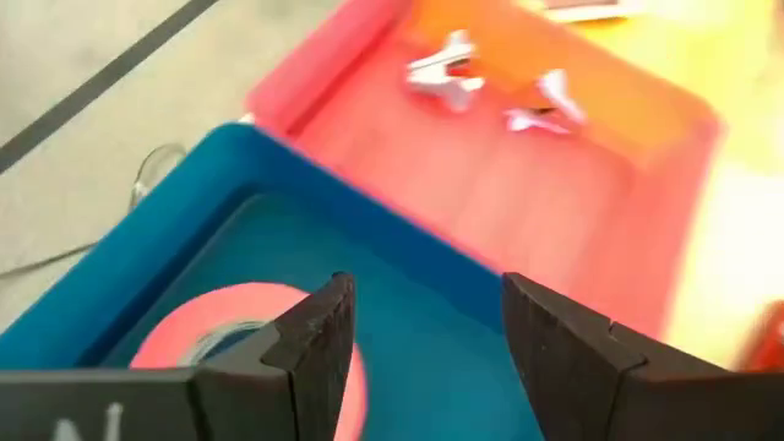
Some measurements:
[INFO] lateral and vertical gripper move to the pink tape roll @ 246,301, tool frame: left: 0.091 metres; down: 0.057 metres
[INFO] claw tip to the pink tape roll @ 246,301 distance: 0.141 metres
